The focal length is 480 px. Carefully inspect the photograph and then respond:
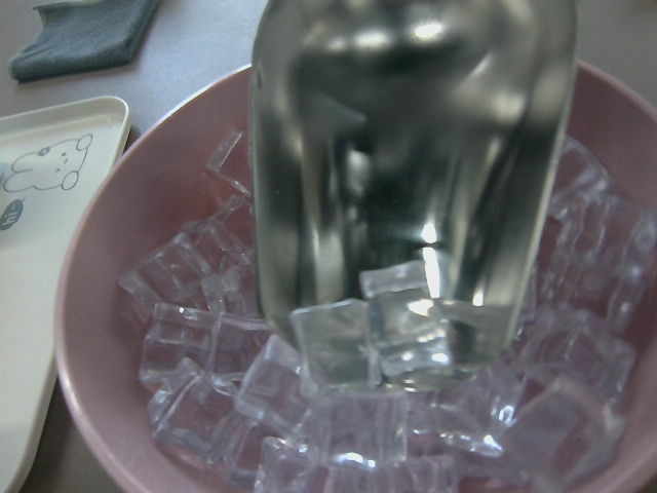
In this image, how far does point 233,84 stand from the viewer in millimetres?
212

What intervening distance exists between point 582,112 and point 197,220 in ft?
0.54

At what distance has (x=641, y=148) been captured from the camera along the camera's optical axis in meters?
0.16

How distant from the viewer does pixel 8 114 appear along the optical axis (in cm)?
42.3

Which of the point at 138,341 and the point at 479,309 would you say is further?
the point at 138,341

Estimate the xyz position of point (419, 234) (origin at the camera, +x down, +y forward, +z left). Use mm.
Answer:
(-5, 151, -29)

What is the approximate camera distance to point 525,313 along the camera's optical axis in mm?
163

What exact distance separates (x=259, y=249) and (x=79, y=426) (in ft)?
0.25

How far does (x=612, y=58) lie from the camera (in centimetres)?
31.9

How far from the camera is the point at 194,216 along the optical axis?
22.1 centimetres

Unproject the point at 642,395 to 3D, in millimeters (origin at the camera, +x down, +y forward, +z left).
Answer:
(41, 134, -88)

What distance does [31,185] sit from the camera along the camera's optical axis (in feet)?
1.15

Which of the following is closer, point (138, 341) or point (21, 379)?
point (138, 341)

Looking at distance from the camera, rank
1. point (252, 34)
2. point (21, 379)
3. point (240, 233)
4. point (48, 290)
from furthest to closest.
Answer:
1. point (252, 34)
2. point (48, 290)
3. point (21, 379)
4. point (240, 233)

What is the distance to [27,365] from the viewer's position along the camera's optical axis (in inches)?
10.11

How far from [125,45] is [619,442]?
1.558ft

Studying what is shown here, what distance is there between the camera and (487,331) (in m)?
0.15

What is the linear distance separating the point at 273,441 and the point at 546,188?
120mm

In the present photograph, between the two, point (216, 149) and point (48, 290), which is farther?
point (48, 290)

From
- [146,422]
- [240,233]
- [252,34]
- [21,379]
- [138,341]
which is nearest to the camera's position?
[146,422]

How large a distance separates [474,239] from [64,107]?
0.38 m

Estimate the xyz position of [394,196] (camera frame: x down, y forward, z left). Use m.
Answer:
(-0.017, 0.155, -0.021)

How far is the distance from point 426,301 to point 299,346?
1.67 inches
